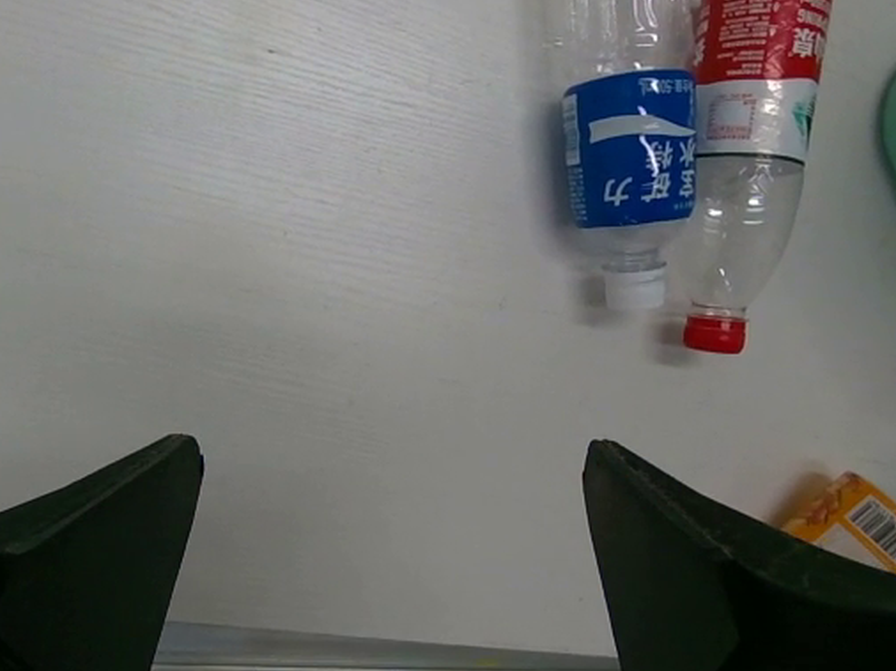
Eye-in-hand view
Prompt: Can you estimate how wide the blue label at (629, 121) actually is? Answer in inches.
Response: About 2.3 in.

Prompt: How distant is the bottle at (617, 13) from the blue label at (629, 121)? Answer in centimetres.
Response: I'd say 9.3 cm.

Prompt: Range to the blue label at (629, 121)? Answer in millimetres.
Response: About 320 mm from the camera.

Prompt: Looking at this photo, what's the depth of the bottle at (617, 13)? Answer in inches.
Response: Maybe 14.6 in.

